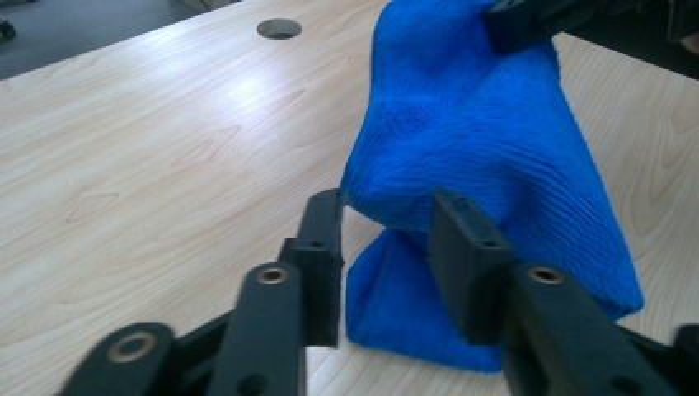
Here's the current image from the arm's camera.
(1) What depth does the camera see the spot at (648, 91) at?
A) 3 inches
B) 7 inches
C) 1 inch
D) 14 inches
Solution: D
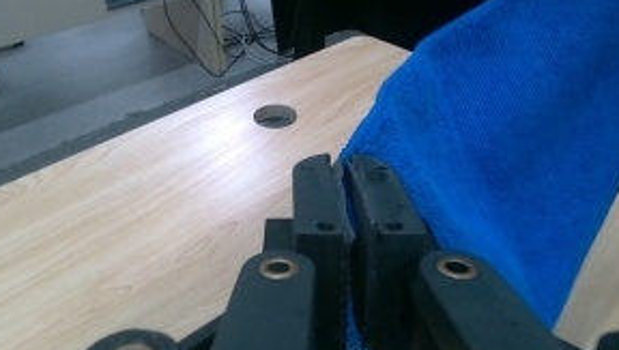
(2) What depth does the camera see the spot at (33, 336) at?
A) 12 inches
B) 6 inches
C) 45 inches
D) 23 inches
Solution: A
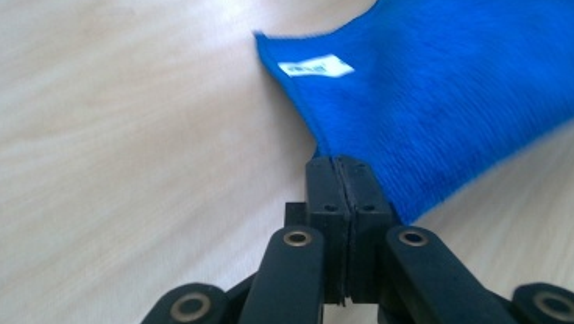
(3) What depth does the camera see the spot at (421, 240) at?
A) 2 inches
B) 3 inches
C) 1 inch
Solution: B
